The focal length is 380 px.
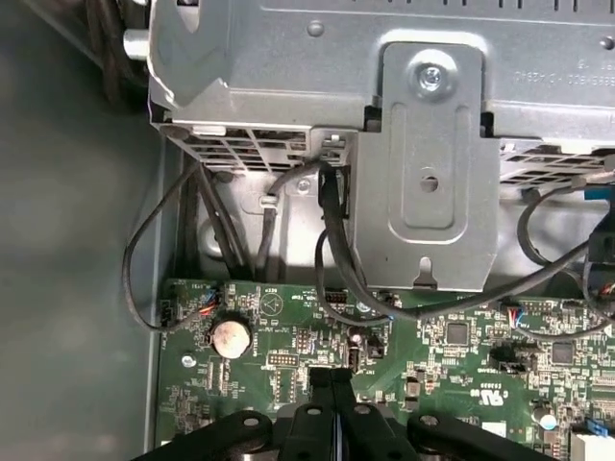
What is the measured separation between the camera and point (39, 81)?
0.111m

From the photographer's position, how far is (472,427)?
10.3 centimetres

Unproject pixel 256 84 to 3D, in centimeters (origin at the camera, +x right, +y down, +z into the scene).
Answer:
(-1.7, -5.1, 13.0)

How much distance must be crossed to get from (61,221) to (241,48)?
84 millimetres

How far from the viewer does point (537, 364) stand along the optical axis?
20.7 centimetres

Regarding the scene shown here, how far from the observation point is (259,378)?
20.8cm

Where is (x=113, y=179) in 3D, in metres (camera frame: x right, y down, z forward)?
(-0.079, -0.023, 0.157)

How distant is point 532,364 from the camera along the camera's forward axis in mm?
205

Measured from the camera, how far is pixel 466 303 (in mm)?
200

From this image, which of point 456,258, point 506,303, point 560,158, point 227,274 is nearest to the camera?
point 456,258

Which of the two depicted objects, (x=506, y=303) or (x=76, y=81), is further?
(x=506, y=303)

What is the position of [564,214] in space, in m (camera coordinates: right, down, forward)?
(0.154, -0.012, 0.224)

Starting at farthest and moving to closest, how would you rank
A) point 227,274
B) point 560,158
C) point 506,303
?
point 227,274 > point 506,303 > point 560,158

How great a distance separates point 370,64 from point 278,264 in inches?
4.99

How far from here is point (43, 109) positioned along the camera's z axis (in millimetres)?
114

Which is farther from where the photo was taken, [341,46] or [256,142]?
[256,142]

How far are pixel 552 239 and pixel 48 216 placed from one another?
0.818 ft

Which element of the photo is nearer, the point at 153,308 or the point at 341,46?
the point at 341,46

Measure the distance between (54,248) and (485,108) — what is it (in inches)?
5.98

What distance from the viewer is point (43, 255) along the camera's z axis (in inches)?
4.60

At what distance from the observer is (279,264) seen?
0.736 ft

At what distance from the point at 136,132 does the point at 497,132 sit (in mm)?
151
